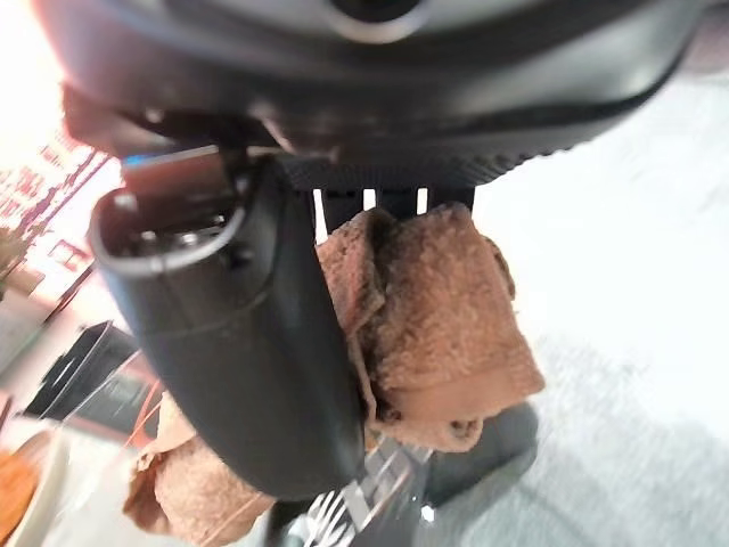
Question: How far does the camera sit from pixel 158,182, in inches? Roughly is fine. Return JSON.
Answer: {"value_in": 2}

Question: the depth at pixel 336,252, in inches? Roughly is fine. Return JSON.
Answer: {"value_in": 3}

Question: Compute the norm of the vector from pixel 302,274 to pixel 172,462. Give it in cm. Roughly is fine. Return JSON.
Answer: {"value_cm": 12}

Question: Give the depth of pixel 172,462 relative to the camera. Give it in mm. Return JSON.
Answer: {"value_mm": 132}

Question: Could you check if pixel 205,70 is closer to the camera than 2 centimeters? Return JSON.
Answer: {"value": false}

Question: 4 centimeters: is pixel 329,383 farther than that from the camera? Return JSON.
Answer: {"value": true}

